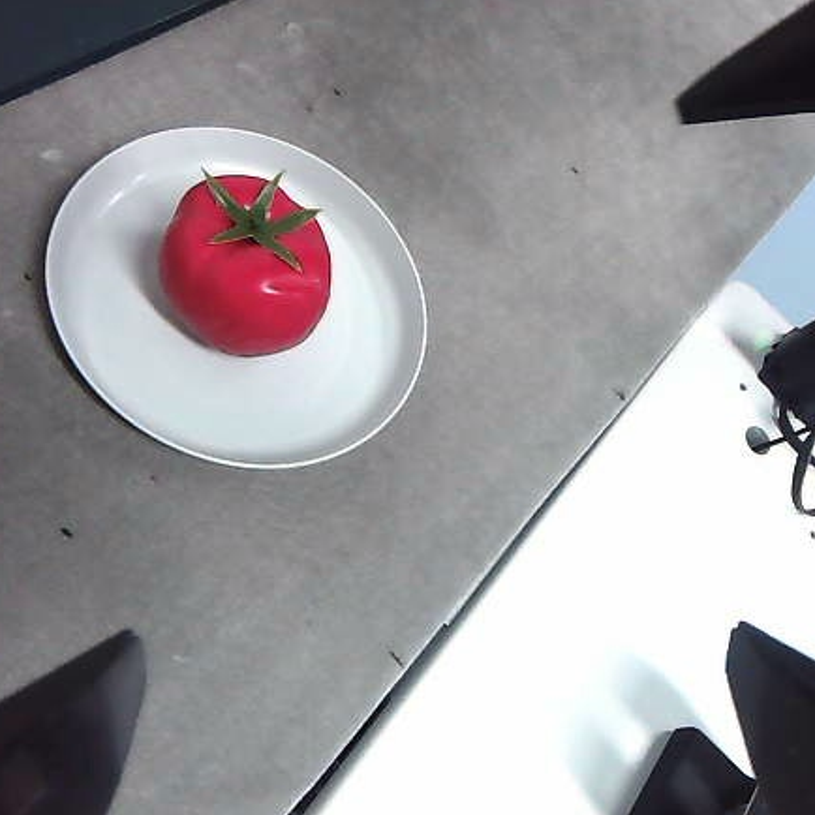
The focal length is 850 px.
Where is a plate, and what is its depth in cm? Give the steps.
Location: (297, 406)
Opposite edges: (61, 210), (412, 386)
Size in the image = sqrt((412 - 61)^2 + (386 - 210)^2) = 393 px
Actual size: about 18.7 cm
Depth = focal length * actual size / size in the image = 850 * 18.7 / 393 = 40.4 cm
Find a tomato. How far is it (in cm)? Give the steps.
Location: (246, 265)
Opposite edges: (245, 177), (245, 353)
Size in the image = 353 - 177 = 176 px
Actual size: about 8.0 cm
Depth = focal length * actual size / size in the image = 850 * 8.0 / 176 = 38.6 cm
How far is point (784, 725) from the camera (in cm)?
10.3
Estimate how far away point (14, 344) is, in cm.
38.5
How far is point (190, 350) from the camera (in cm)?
41.4
